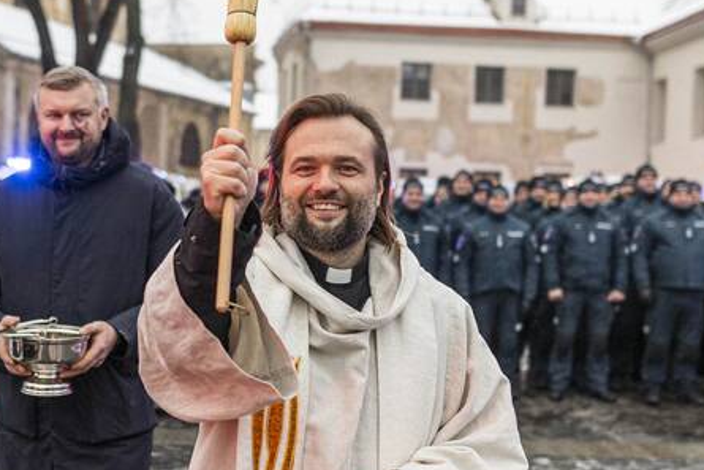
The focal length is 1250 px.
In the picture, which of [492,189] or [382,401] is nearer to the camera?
[382,401]

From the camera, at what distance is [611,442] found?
10111 millimetres

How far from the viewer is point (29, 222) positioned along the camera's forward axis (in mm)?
3797

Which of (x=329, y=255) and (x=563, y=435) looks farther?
(x=563, y=435)

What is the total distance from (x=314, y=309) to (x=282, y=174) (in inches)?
12.1

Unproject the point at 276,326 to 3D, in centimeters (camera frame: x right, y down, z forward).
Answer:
(-16, 19, 255)

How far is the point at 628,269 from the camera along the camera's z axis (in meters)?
12.9

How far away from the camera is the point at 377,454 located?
8.52ft

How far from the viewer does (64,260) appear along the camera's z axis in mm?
3742

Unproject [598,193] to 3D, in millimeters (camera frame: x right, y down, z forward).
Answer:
(2469, -410, 13001)

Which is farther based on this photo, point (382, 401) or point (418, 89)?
point (418, 89)

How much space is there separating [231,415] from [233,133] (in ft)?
1.85

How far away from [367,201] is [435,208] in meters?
10.7

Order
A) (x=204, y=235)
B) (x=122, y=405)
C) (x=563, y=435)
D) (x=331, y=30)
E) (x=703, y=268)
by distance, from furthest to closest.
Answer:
(x=331, y=30) > (x=703, y=268) > (x=563, y=435) > (x=122, y=405) > (x=204, y=235)

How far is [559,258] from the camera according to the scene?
42.2ft

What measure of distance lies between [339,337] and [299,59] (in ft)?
112

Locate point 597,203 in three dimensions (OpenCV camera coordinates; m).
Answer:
(2.43, -0.31, 12.90)

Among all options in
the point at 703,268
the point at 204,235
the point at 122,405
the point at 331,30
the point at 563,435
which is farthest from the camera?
the point at 331,30

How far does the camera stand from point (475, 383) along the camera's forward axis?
8.95ft

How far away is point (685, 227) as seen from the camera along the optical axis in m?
12.6

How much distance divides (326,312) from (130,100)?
58.7 feet

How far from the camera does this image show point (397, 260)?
2.79 m

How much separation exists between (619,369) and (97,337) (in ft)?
35.6
